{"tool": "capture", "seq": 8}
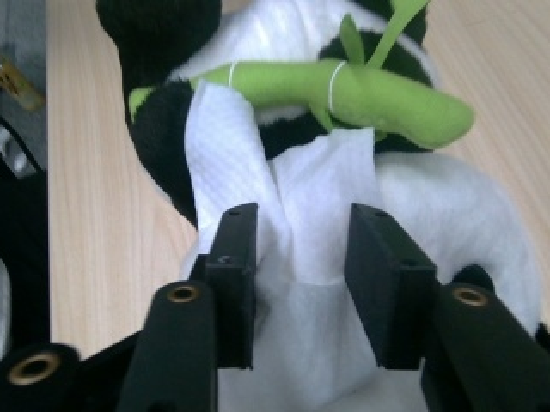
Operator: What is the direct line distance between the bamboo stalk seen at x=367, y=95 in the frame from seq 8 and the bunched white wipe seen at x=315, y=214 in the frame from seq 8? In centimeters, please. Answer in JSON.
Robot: {"value_cm": 5}
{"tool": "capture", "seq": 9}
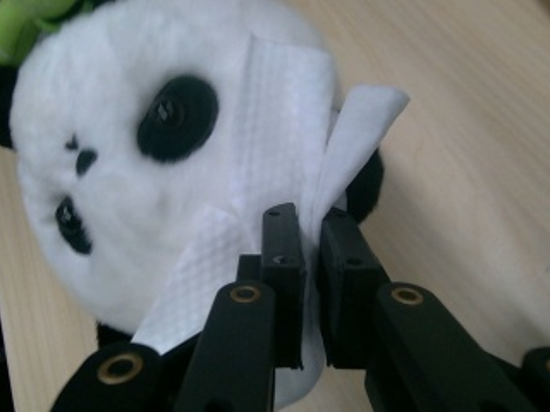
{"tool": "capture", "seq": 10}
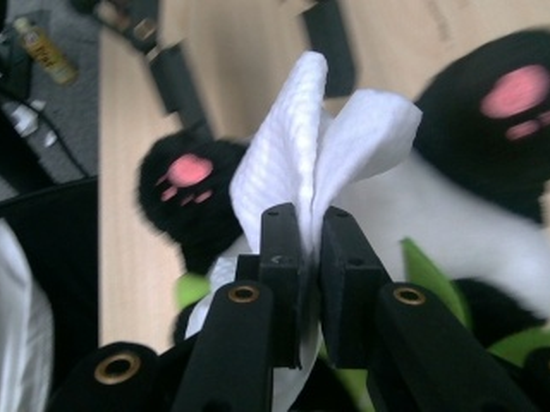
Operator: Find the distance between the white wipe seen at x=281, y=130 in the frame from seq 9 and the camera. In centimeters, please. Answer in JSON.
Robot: {"value_cm": 11}
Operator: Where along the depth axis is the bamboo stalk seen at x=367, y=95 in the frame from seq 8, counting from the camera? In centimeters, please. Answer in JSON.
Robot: {"value_cm": 12}
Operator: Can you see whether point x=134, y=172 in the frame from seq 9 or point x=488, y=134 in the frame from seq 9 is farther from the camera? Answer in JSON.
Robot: {"value": "point x=488, y=134 in the frame from seq 9"}
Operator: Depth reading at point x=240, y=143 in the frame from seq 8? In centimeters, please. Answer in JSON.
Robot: {"value_cm": 11}
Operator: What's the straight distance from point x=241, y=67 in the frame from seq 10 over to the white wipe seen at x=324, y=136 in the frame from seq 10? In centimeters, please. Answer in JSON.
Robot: {"value_cm": 18}
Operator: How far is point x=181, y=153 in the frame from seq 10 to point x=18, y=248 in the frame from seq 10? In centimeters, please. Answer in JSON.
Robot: {"value_cm": 27}
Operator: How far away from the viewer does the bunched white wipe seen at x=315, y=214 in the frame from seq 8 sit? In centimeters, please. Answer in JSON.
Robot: {"value_cm": 10}
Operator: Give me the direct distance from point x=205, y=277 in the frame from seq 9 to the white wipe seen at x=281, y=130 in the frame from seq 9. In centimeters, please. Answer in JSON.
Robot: {"value_cm": 5}
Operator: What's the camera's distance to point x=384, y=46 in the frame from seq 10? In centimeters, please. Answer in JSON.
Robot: {"value_cm": 28}
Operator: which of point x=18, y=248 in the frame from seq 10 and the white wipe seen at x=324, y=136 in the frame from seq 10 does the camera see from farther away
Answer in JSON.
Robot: {"value": "point x=18, y=248 in the frame from seq 10"}
